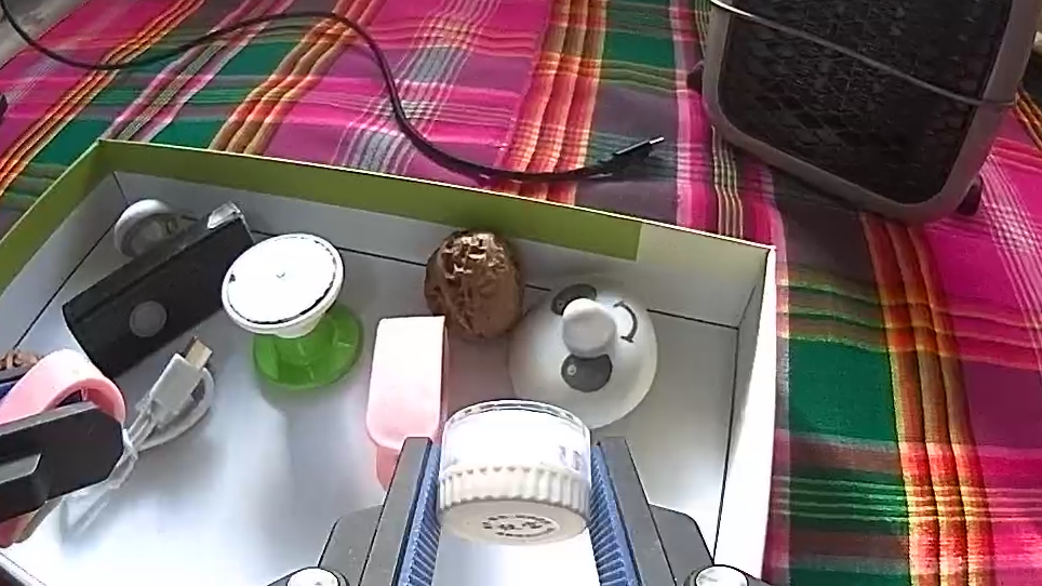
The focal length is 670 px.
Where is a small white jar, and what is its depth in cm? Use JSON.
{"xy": [515, 474], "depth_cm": 10.3}
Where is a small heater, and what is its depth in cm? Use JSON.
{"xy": [867, 28], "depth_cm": 18.4}
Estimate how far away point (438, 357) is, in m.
0.163
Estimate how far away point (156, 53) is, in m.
0.336
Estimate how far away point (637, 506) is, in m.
0.096
